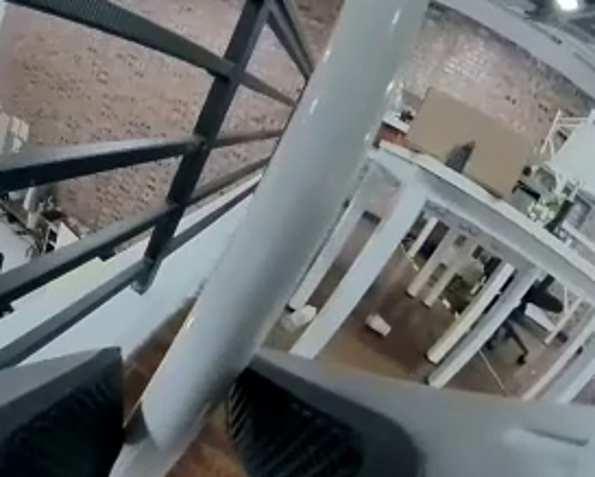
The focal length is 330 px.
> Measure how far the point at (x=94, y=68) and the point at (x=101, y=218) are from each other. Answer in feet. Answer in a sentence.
The distance from the point at (x=94, y=68) to the point at (x=101, y=218) is 7.0 feet.
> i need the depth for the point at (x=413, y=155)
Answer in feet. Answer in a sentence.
By my estimate, the point at (x=413, y=155) is 2.4 feet from the camera.
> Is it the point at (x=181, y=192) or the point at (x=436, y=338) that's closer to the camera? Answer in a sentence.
When the point at (x=181, y=192) and the point at (x=436, y=338) are compared by distance to the camera, the closer is the point at (x=181, y=192).
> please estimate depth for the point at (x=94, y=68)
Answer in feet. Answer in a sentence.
The point at (x=94, y=68) lies at roughly 11.1 feet from the camera.
